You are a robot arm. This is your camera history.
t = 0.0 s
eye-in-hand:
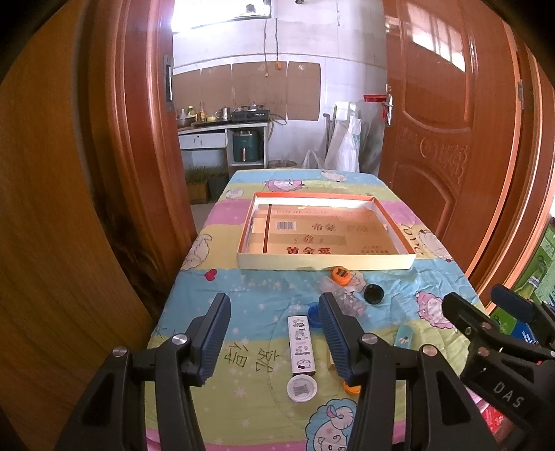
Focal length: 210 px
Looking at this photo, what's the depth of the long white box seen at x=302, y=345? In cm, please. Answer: 22.0
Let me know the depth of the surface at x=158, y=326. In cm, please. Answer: 24.0
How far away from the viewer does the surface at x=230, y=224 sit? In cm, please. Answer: 44.0
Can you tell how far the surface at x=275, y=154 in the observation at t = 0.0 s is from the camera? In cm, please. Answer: 214.1
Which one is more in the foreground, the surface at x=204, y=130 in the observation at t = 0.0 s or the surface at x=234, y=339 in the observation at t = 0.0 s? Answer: surface at x=234, y=339 in the observation at t = 0.0 s
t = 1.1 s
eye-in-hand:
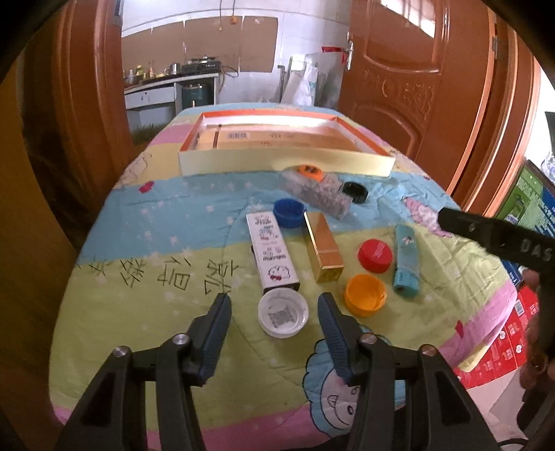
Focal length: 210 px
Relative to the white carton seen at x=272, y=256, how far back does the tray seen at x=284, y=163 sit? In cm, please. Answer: 9.8
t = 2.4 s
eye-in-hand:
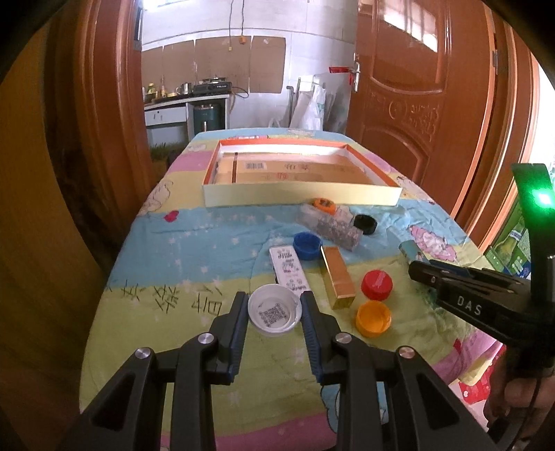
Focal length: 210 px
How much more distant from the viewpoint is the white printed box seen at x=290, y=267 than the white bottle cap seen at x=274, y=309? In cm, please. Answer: 7.8
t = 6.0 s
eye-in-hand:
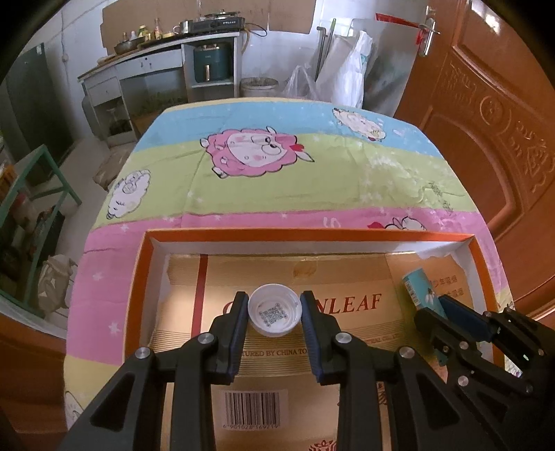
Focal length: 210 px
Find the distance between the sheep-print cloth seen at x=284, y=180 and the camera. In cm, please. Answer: 20.7
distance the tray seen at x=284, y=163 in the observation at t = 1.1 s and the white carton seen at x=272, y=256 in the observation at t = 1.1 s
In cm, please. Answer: 14.7
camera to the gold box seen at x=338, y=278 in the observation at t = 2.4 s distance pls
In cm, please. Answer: 17.5
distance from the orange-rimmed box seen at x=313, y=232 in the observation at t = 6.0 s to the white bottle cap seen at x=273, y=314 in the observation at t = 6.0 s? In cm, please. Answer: 5.9
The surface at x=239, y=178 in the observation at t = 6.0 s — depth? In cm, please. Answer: 20.5
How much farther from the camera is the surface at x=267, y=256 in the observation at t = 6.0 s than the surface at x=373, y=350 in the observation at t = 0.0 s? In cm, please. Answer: 9.1
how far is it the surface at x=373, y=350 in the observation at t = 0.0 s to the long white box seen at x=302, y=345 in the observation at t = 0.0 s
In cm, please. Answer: 17.2
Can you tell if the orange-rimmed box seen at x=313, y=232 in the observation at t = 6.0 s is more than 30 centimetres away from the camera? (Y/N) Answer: N.
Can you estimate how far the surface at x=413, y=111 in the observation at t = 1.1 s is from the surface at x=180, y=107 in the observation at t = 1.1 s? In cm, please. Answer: 167.9
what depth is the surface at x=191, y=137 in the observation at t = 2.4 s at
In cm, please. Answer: 157.9
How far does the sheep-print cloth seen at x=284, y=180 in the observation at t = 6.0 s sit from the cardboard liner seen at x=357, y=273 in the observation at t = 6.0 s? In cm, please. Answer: 11.4
